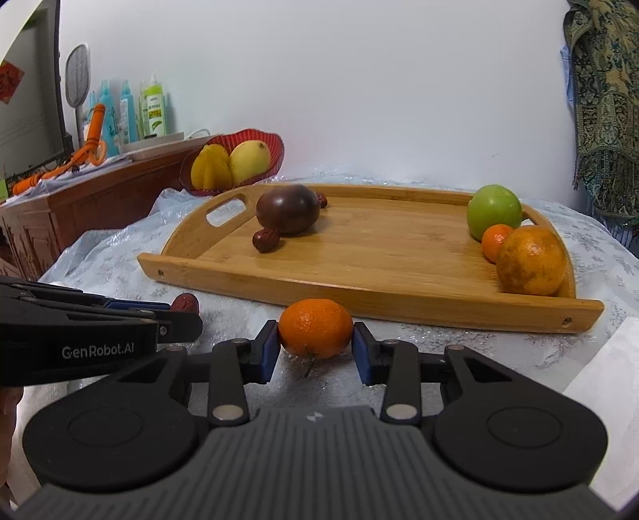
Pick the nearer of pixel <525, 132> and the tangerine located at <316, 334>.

the tangerine located at <316, 334>

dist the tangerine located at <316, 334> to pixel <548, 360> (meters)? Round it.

0.15 meters

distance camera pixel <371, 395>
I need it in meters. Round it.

0.14 meters

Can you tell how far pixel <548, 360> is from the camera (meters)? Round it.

0.14 meters

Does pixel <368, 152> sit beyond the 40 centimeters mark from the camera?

yes

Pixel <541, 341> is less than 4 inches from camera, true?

no

